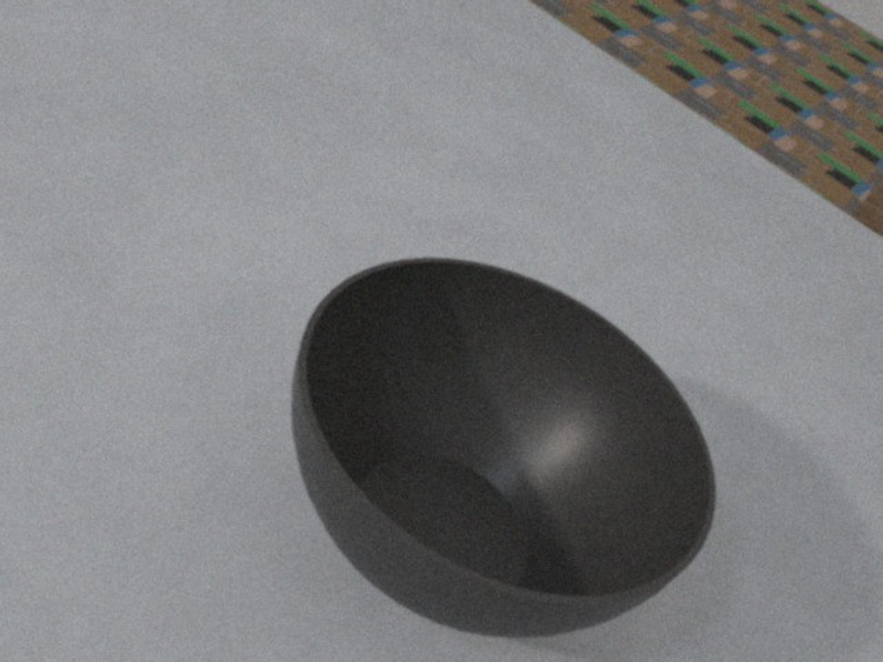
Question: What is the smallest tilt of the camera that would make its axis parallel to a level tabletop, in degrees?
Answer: 38

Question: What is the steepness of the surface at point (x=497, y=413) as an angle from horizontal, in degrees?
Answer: 50

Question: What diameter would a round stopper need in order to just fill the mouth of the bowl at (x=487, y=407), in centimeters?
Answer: 12.8

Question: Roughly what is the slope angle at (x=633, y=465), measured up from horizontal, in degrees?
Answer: 66

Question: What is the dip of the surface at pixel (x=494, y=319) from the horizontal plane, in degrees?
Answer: 72

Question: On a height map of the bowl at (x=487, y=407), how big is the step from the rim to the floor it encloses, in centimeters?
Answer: 6.2

